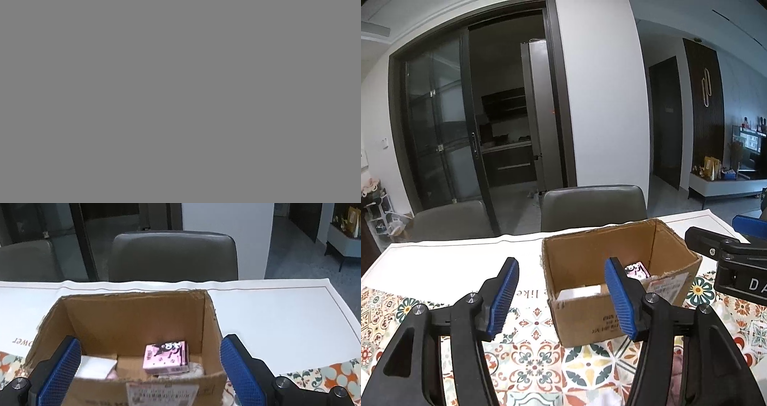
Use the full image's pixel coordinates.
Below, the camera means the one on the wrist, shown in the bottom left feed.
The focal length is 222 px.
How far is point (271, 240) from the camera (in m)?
2.336
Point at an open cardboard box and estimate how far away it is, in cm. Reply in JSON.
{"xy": [146, 404], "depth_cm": 22.3}
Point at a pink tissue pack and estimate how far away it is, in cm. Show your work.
Location: (166, 356)
Opposite edges: (143, 361), (188, 356)
Apparent span = √((188 − 143)² + (361 − 356)²) = 45 px
Real span ≈ 7.1 cm
Distance from the camera = focal length × real span / apparent span = 222 × 7.1 / 45 = 35.0 cm
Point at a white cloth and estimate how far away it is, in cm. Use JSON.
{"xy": [271, 313], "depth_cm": 44.4}
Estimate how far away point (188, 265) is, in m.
0.601
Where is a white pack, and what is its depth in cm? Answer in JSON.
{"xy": [95, 365], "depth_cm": 31.3}
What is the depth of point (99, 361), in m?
0.322
